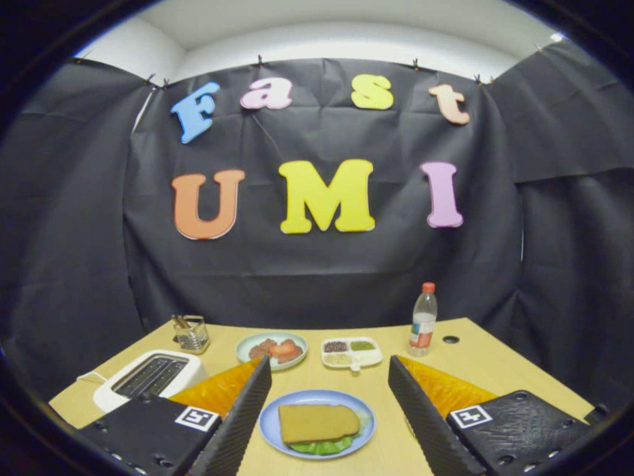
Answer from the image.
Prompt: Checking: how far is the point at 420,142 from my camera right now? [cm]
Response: 87.9

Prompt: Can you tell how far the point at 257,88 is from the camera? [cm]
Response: 90.2

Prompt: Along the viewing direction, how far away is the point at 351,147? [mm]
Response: 905

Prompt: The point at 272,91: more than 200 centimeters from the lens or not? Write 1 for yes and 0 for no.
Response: 0

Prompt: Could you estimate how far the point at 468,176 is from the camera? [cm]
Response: 84.2

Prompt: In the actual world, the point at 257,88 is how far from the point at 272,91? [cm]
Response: 8.8

